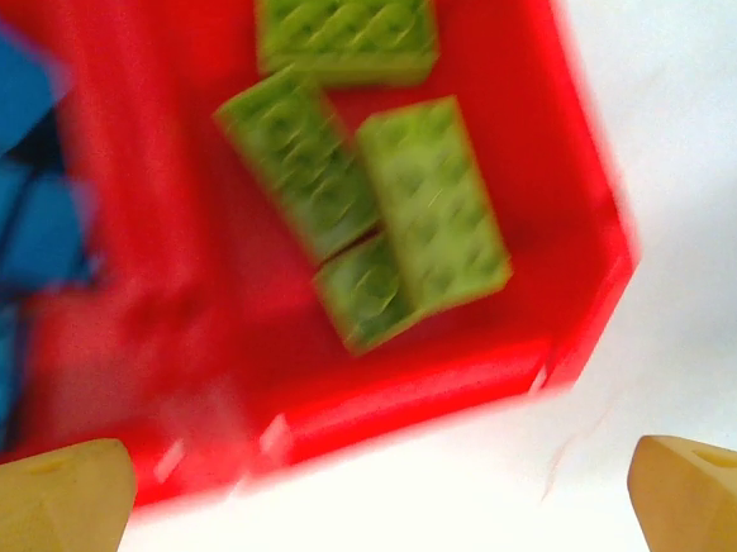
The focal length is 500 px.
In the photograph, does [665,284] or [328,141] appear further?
[665,284]

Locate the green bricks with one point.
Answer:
(428, 204)

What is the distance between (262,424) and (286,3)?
0.145m

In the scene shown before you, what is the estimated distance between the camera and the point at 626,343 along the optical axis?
8.47 inches

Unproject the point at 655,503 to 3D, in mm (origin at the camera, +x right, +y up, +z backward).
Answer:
(50, -40, -86)

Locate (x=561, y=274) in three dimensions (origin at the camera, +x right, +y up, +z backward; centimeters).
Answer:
(6.4, 0.1, -16.4)

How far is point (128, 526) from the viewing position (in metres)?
0.176

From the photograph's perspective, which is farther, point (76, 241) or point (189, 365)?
point (76, 241)

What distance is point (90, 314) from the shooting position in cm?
17.6

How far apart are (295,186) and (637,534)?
0.202 meters

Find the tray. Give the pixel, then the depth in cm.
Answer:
[472, 381], 15.9 cm

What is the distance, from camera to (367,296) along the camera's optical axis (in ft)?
0.569

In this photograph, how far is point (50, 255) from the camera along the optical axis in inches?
5.87

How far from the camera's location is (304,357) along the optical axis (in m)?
0.186

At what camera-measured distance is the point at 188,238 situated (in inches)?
4.42

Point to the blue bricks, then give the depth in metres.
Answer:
[17,229], 0.147 metres

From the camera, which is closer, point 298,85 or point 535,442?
point 298,85

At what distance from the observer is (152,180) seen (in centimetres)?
11.3

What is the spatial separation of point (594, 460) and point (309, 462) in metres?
0.128

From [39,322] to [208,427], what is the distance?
0.086 meters
